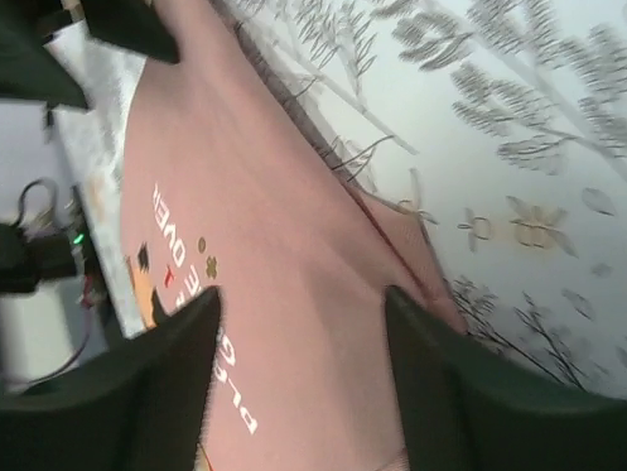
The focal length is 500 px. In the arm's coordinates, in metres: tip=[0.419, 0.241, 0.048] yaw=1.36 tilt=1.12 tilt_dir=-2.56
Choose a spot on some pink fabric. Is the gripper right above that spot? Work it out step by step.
Pink fabric: at (232, 206)
Going straight down, the gripper lands at: (341, 287)
Gap right in the picture ≈ -0.072 m
Gap up in the picture ≈ 0.018 m
Picture right, in the arm's axes = (cos(yaw), sin(yaw)) = (cos(1.36), sin(1.36)) = (0.209, 0.978)
Picture up, in the arm's axes = (-sin(yaw), cos(yaw)) = (-0.978, 0.209)
Move = gap right * picture right + gap up * picture up = -0.072 * (0.209, 0.978) + 0.018 * (-0.978, 0.209) = (-0.033, -0.067) m
New position = tip + move = (0.419, 0.241) + (-0.033, -0.067) = (0.386, 0.174) m
Distance to move = sqrt((-0.033)^2 + (-0.067)^2) = 0.075 m
Lined up (within 0.02 m)? 0.075 >= 0.02, so no
